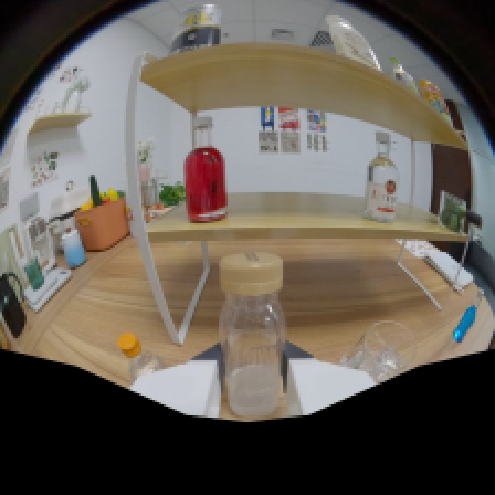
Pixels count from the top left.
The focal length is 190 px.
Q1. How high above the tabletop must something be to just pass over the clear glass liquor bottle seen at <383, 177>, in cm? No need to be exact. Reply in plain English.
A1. It reaches 25 cm.

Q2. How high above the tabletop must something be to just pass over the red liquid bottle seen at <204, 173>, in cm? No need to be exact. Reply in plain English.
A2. It reaches 25 cm.

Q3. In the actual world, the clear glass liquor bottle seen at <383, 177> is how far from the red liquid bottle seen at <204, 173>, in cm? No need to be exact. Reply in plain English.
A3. 17 cm

